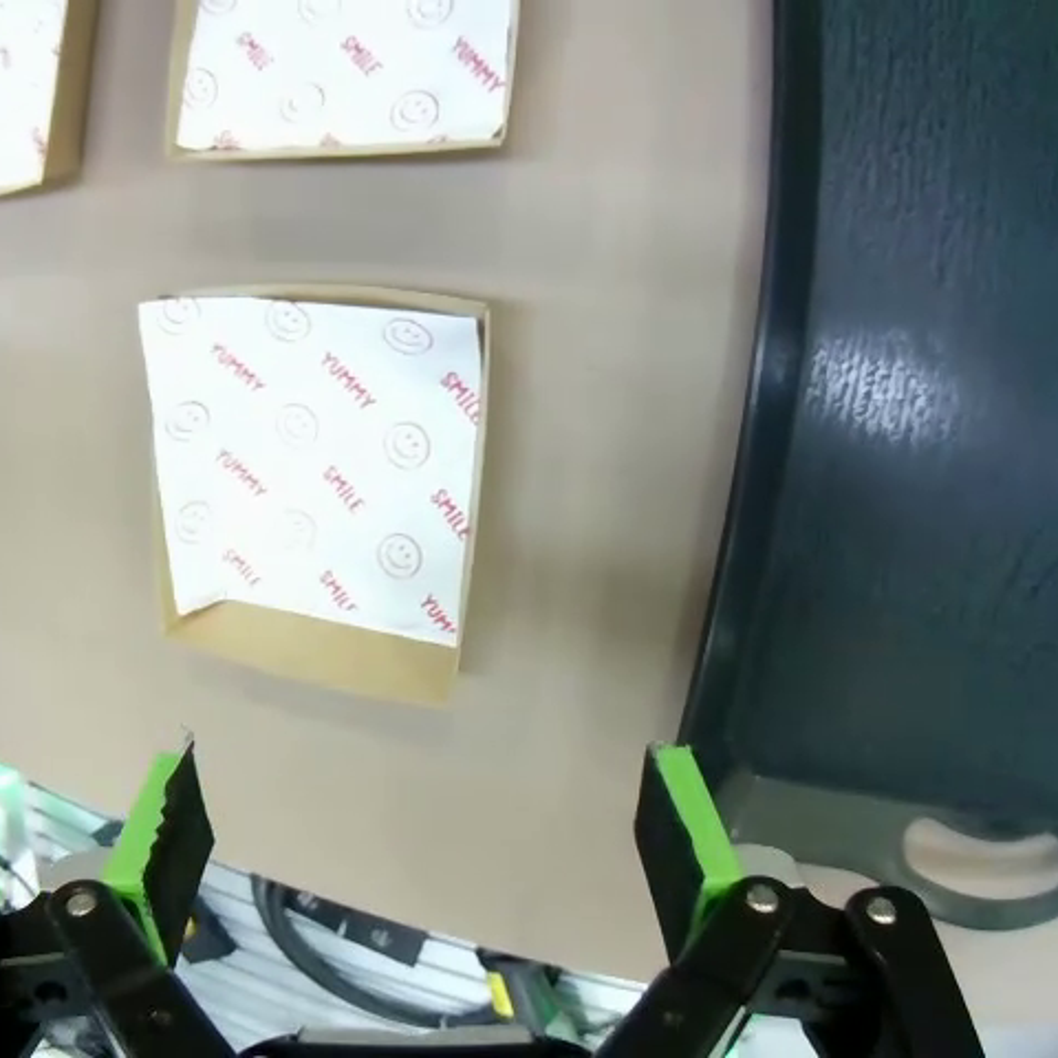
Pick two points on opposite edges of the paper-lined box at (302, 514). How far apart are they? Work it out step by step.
True span ~ 15.0 cm
Edges: (291, 677), (319, 288)
Span in pixels = sqrt((319 - 291)**2 + (677 - 288)**2) = 390 px
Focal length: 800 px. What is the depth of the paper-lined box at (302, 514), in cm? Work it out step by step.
Depth = focal length * true span / span in pixels = 800 * 15.0 / 390 = 30.8 cm
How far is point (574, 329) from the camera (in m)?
0.261
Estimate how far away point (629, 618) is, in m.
0.280
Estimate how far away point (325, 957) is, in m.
0.578
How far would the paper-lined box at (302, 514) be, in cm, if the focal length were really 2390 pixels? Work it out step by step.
Depth = focal length * true span / span in pixels = 2390 * 15.0 / 390 = 91.9 cm
